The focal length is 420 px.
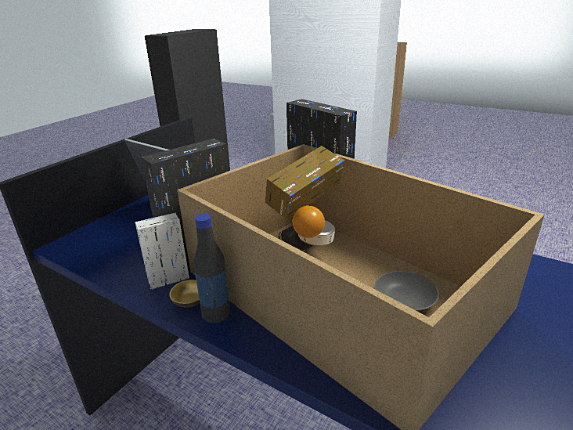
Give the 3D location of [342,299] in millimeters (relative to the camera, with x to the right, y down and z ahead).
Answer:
(84, 127, 631)

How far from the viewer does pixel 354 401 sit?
0.684 meters

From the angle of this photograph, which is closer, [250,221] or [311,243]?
[311,243]

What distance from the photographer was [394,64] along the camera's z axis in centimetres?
262.4

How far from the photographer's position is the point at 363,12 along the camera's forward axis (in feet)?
7.545

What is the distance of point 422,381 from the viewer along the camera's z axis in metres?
0.570

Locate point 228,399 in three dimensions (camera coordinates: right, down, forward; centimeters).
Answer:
(-20.3, 64.9, 146.7)

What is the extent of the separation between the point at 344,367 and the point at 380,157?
2.280m

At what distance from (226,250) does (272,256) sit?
0.481ft

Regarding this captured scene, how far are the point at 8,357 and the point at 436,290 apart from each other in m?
1.683

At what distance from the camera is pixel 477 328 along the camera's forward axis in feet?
2.271

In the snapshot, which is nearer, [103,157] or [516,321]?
[516,321]

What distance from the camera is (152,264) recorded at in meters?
0.926

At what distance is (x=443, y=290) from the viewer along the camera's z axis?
3.020ft

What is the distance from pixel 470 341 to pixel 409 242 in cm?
33.6

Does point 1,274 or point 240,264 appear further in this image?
point 1,274

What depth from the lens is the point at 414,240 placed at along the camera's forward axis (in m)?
0.980
